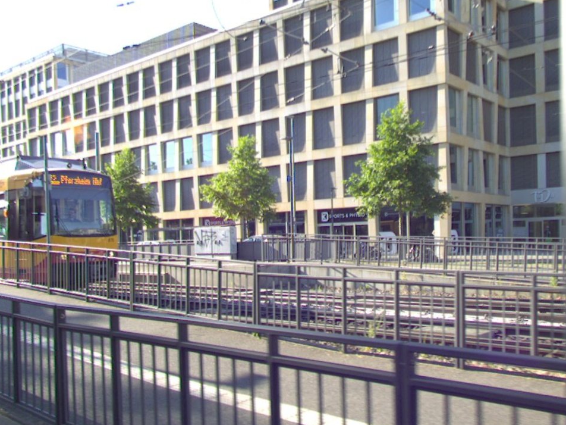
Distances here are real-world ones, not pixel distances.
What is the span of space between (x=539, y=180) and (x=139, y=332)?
4298 cm

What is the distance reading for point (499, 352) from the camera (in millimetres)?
7183

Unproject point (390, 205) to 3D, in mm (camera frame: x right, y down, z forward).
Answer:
(5884, -358, 32517)

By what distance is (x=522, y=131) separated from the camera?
151 ft

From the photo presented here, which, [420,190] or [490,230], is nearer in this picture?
[420,190]

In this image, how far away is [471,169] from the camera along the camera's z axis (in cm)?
4282

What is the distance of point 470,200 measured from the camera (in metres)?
40.9

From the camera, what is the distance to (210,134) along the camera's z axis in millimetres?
53917

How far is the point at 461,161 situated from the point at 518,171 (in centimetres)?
845

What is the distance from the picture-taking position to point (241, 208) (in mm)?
39821

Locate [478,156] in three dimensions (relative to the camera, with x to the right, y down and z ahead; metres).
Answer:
(14.02, -3.88, 42.61)

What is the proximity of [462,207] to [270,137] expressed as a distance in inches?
666

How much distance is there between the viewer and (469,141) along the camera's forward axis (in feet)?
135

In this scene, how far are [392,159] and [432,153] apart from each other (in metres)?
2.58

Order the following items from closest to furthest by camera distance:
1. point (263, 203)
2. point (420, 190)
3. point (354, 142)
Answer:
point (420, 190) → point (263, 203) → point (354, 142)

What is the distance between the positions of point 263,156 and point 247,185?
33.5 ft

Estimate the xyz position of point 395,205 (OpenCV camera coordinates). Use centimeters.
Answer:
(649, -37, 3417)

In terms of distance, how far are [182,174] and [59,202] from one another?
39780 millimetres

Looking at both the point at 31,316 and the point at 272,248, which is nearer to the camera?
the point at 31,316

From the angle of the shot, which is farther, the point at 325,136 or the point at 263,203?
the point at 325,136

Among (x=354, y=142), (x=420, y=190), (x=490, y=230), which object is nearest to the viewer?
(x=420, y=190)

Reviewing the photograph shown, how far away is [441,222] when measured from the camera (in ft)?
126

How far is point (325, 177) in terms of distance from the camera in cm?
4506
